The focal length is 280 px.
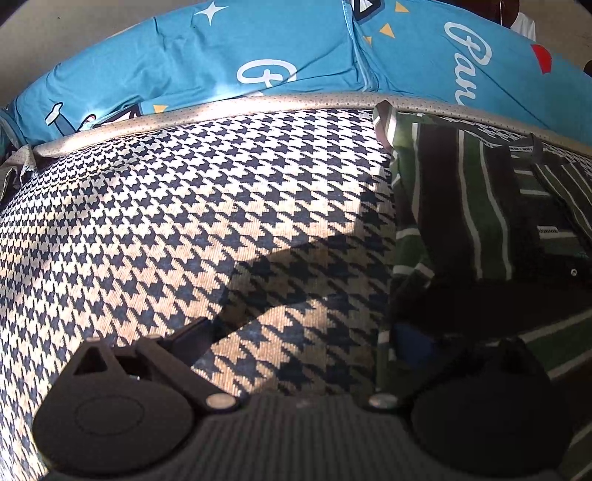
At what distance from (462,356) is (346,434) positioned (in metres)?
0.052

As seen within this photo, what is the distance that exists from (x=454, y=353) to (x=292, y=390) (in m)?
0.083

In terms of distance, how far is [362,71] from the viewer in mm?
290

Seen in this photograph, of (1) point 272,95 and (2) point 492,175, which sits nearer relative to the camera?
(2) point 492,175

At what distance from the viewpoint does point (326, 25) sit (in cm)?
25.7

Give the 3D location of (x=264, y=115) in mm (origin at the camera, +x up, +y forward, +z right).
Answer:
(163, 293, -44)

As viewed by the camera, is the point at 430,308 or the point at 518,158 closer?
the point at 430,308

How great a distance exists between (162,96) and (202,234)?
0.265m

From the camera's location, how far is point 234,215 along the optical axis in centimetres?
20.2

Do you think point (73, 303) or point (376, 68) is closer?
point (73, 303)

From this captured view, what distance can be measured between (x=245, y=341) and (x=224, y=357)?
0.049 ft

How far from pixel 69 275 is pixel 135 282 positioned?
0.083m

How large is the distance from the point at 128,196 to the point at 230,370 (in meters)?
0.201

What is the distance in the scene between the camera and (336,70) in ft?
0.964

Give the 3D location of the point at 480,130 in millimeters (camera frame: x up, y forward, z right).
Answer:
(158, 270, 227)

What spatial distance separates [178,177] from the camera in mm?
236

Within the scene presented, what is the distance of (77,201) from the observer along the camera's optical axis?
0.231 meters

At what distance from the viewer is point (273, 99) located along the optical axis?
12.07 inches

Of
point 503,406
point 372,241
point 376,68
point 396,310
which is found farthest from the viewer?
point 376,68

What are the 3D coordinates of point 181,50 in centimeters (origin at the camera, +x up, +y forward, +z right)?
(27.8, 27.1, -16.4)

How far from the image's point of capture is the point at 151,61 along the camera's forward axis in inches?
10.82

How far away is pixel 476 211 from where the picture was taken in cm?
18.5

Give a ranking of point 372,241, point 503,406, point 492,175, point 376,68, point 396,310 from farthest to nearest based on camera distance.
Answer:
1. point 376,68
2. point 492,175
3. point 372,241
4. point 396,310
5. point 503,406
